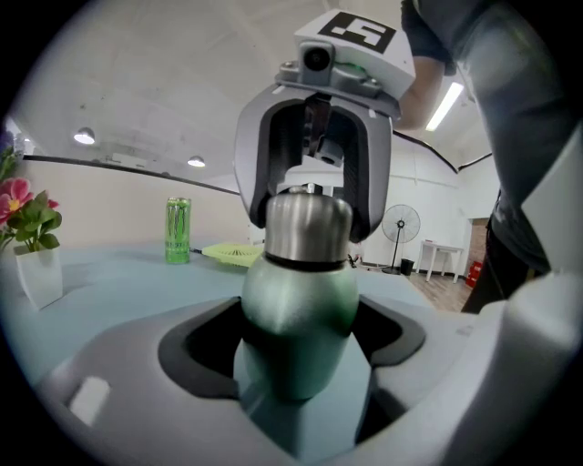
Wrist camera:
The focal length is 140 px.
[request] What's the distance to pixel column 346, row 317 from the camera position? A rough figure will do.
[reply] Looks like 3 inches.
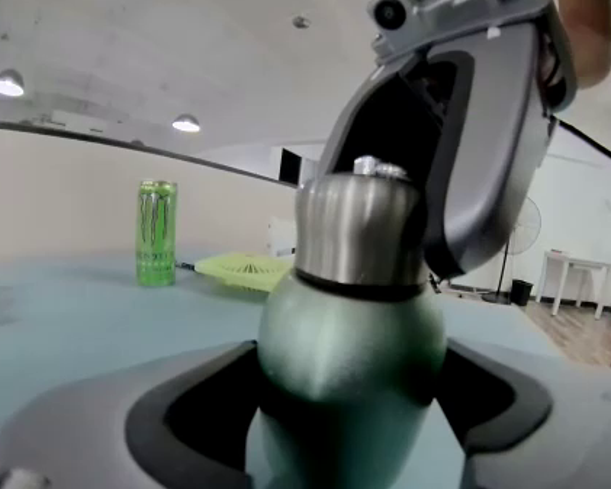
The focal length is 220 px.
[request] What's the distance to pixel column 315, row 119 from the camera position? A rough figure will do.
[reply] Looks like 146 inches.
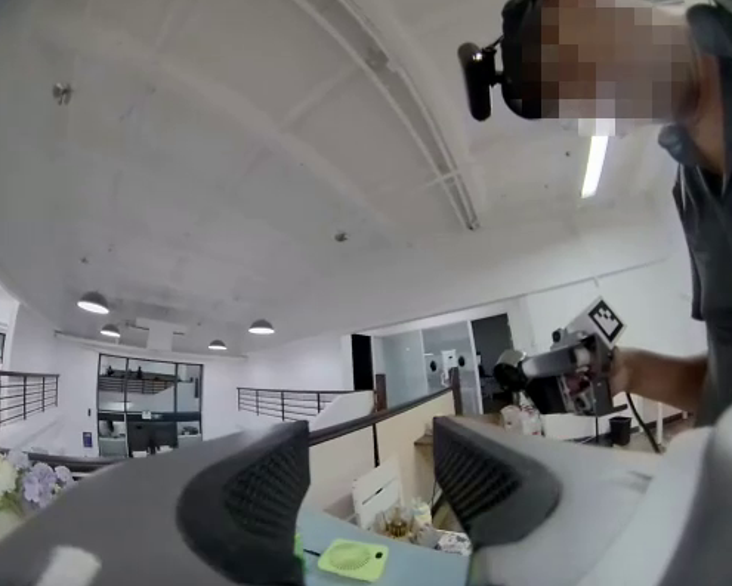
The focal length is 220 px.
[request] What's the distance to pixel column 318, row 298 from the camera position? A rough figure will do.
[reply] Looks like 208 inches.
